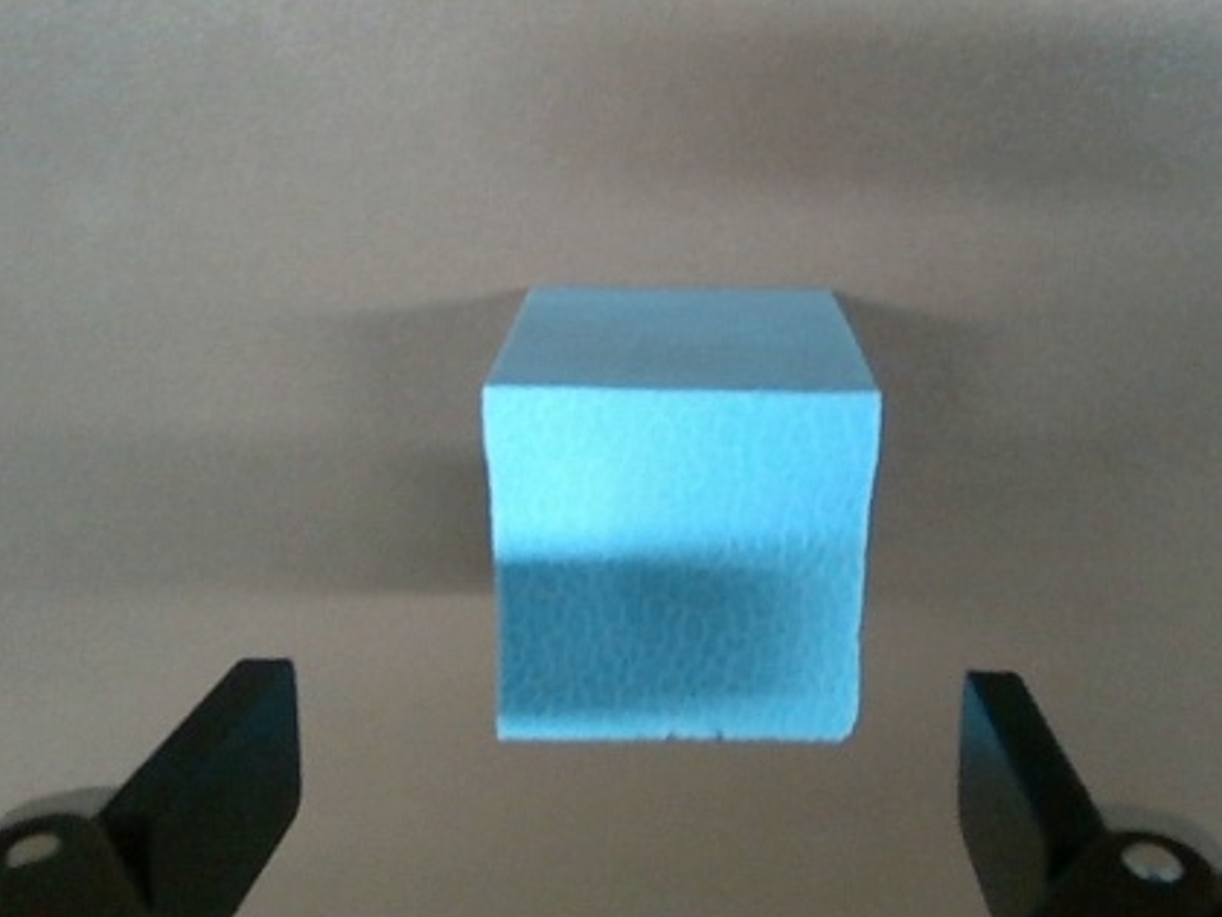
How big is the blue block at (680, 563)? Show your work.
Physical size ≈ 8.0 cm
Edges: (679, 736), (683, 288)
Size in pixels = √((683 − 679)² + (736 − 288)²) = 448 px
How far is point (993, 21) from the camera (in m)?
0.209
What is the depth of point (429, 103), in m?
0.209
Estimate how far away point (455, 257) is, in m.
0.216
